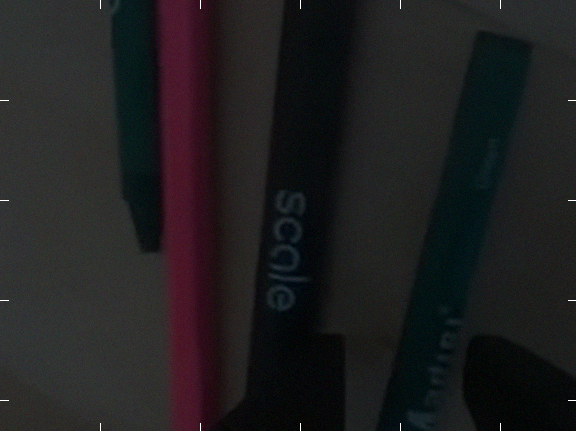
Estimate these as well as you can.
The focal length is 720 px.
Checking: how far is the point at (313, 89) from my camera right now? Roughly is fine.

4 inches

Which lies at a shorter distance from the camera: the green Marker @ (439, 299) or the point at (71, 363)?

The green Marker @ (439, 299)

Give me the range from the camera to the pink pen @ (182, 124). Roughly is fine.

4 inches

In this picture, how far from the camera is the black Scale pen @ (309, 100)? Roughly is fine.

4 inches

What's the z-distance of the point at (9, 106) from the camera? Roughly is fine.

5 inches

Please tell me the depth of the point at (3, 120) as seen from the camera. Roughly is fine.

5 inches

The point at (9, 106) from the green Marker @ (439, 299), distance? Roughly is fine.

3 inches

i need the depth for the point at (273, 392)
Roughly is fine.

3 inches

